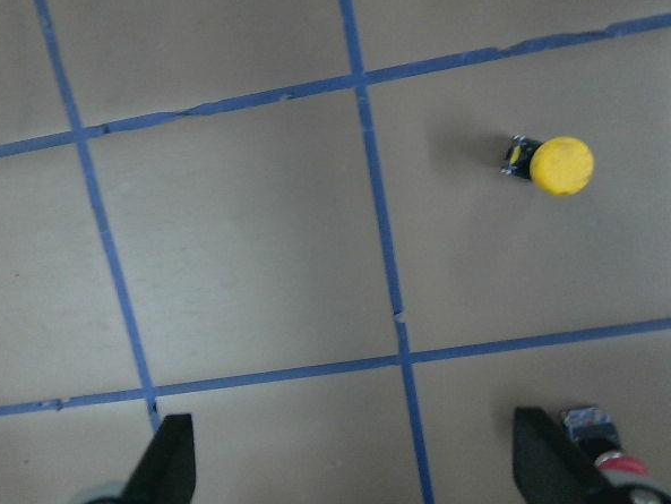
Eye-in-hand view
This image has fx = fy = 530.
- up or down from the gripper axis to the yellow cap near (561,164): up
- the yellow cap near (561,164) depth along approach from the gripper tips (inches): 7.3
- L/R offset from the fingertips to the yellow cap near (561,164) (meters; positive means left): -0.146
